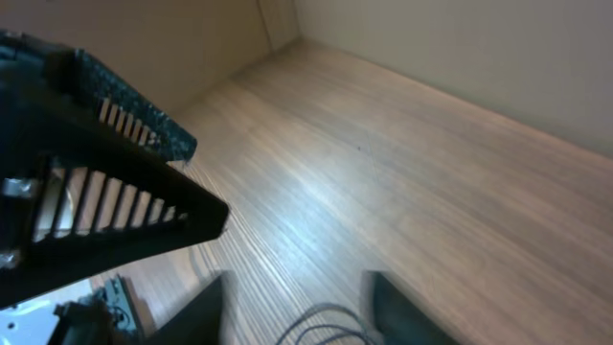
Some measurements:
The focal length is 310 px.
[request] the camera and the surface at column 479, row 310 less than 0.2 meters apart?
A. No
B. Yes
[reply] A.
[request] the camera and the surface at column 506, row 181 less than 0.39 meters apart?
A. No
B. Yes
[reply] A.
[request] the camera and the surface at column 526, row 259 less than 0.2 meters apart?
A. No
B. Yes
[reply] A.
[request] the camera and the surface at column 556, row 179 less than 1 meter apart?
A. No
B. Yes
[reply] B.
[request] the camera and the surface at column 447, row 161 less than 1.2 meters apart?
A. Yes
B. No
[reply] A.
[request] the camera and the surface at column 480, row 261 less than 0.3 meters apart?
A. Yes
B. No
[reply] B.
